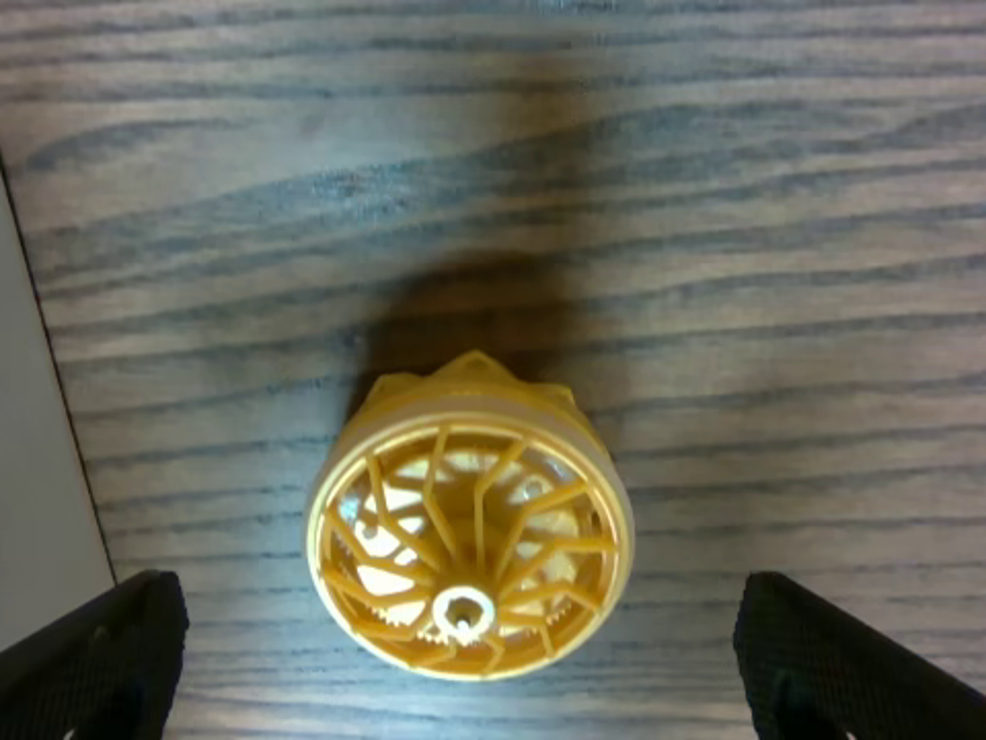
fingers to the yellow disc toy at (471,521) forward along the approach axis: 0.009 m.
